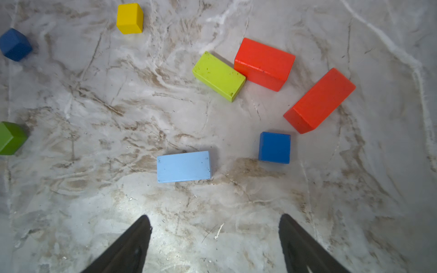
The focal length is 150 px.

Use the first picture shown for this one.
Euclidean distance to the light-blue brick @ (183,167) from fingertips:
8.5cm
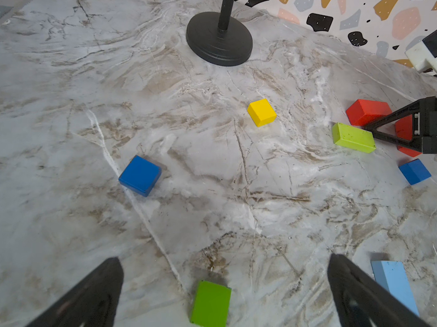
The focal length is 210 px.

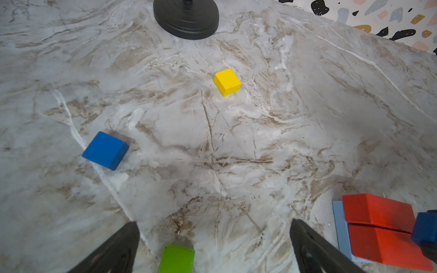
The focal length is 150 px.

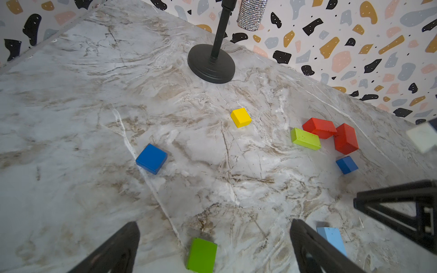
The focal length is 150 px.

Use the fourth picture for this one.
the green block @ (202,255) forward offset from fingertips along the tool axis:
4.2cm
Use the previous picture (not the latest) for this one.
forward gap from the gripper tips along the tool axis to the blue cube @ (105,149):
8.2cm
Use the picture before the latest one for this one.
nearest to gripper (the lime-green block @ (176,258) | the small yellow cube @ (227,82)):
the lime-green block
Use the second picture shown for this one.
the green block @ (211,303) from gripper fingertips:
11.0cm
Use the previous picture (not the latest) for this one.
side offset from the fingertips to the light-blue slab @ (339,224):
15.5cm right
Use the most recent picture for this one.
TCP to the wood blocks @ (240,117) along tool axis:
22.4cm
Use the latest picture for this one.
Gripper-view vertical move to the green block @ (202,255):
down
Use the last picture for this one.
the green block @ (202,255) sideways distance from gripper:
1.4cm left
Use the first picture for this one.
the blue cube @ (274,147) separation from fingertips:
10.4cm
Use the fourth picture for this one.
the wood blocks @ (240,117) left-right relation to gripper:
right
